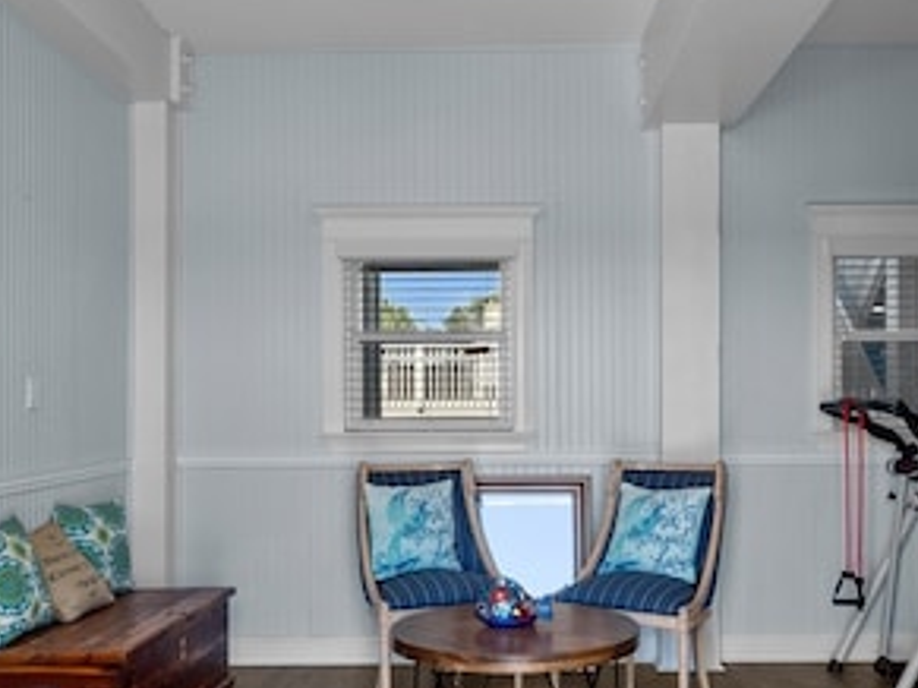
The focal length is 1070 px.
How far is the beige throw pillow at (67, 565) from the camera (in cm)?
371.7
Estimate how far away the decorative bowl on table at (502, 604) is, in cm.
355.9
